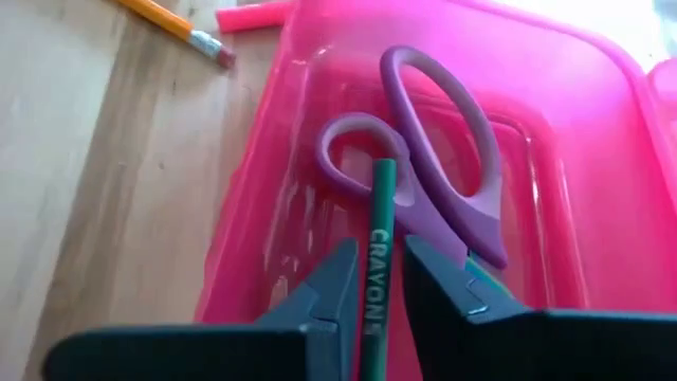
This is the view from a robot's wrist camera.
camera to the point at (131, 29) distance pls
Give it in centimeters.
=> 14.4cm
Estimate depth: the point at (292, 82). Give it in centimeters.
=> 14.3cm
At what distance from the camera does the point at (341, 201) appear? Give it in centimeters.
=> 12.2cm
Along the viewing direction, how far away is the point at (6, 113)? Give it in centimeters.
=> 11.7cm
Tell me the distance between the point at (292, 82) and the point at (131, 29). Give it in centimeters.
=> 7.2cm
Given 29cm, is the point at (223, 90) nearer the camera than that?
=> yes
